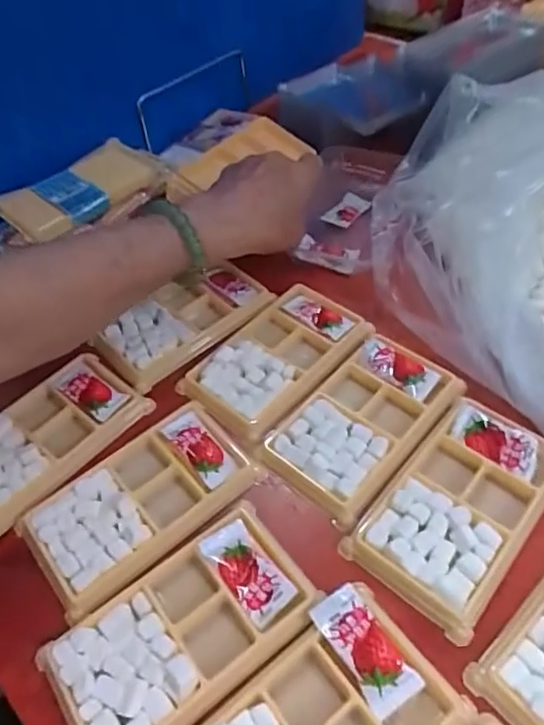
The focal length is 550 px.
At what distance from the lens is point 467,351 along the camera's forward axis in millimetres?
396

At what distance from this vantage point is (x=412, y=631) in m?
0.297

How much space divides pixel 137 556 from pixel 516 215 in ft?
1.150

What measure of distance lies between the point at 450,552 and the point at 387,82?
55.1cm

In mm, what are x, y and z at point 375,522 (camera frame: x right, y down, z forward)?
(60, 93, 322)

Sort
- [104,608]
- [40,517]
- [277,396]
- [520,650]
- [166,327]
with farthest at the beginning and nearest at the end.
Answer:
[166,327] > [277,396] > [40,517] > [104,608] > [520,650]

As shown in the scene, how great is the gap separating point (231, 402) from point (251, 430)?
2.6 cm

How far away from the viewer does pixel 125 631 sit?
0.293 metres

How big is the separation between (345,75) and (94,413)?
47.6cm

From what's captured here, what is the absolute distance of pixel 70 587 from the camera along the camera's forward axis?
1.018 feet

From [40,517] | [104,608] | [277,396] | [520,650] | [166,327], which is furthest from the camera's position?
[166,327]

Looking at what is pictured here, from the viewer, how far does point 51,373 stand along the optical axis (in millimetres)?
417

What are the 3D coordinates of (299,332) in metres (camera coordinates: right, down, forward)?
(0.022, -0.023, 0.431)

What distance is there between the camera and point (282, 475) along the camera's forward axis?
1.152 feet

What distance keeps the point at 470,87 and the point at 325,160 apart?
16.9cm

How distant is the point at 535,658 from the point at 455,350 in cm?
20.1

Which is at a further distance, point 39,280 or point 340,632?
point 39,280

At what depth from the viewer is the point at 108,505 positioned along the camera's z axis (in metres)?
0.336

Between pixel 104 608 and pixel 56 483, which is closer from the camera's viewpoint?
pixel 104 608

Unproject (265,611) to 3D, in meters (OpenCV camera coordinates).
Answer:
(-0.003, 0.135, 0.300)

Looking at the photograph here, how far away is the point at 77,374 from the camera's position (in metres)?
0.410

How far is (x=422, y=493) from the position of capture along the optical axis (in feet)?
1.073

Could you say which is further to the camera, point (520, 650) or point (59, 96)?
point (59, 96)
